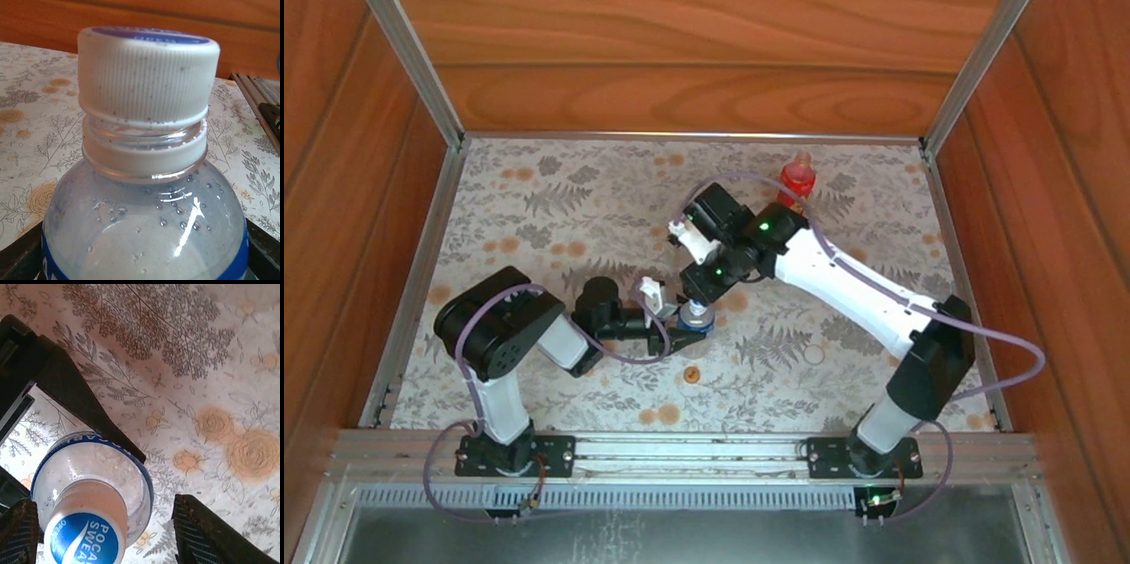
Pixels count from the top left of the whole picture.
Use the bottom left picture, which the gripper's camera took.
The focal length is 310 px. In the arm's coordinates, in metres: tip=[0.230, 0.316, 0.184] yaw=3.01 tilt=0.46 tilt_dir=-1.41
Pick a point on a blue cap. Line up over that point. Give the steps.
Blue cap: at (83, 543)
Spot straight below the gripper: (117, 481)
Error right in the picture ~ -0.010 m
Error up in the picture ~ -0.016 m
Picture right, in the arm's axes = (cos(yaw), sin(yaw)) = (cos(3.01), sin(3.01)) = (-0.991, 0.131)
Picture up, in the arm's axes = (-sin(yaw), cos(yaw)) = (-0.131, -0.991)
Move = error right * picture right + error up * picture up = -0.010 * (-0.991, 0.131) + (-0.016) * (-0.131, -0.991) = (0.012, 0.015) m
Goal = tip + move = (0.230, 0.316) + (0.012, 0.015) = (0.242, 0.331) m
Length of the move = sqrt(0.012**2 + 0.015**2) = 0.019 m
Lined up to begin with (within 0.02 m)? 0.019 < 0.02, so yes
